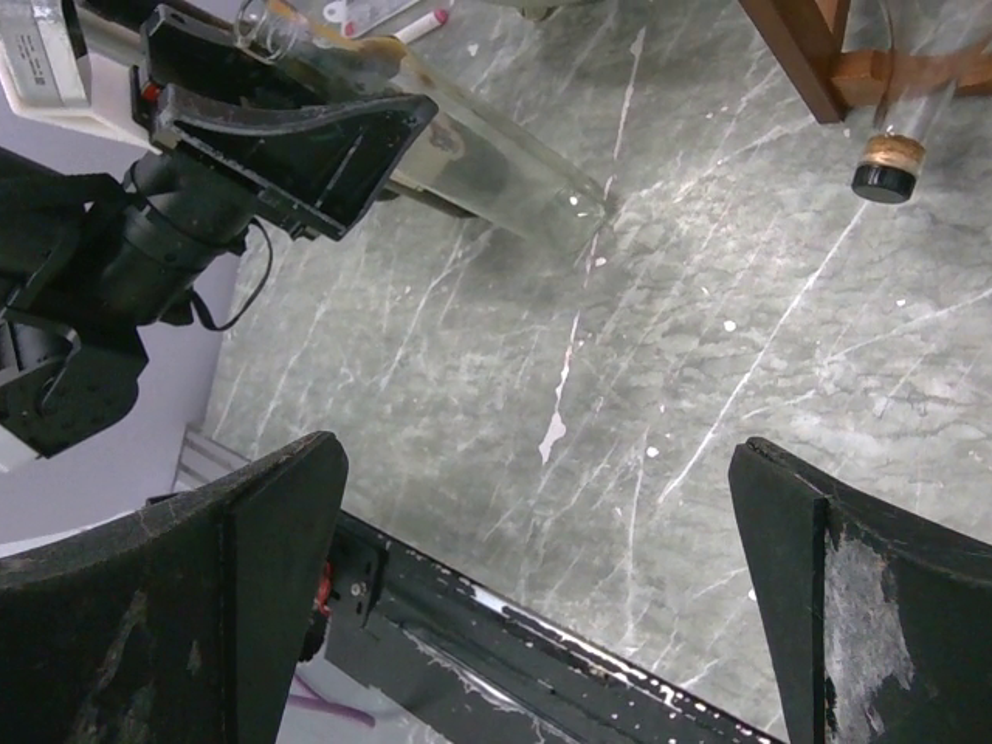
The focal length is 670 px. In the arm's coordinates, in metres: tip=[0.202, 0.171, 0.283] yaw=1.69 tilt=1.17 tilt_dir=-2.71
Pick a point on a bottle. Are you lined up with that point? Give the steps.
Bottle: at (498, 155)
Going straight down, the gripper lands at: (845, 483)
Gap right in the image ≈ -0.167 m
Gap up in the image ≈ 0.202 m
Image right, in the arm's axes = (cos(yaw), sin(yaw)) = (cos(1.69), sin(1.69)) = (-0.119, 0.993)
Image up, in the arm's axes = (-sin(yaw), cos(yaw)) = (-0.993, -0.119)
Move = gap right · image right + gap up · image up = -0.167 · (-0.119, 0.993) + 0.202 · (-0.993, -0.119) = (-0.181, -0.190) m
Goal = tip + move = (0.202, 0.171) + (-0.181, -0.190) = (0.021, -0.019) m
Distance to move = √((-0.181)² + (-0.190)²) = 0.262 m
Lined up (within 0.02 m)? 0.262 ≥ 0.02, so no
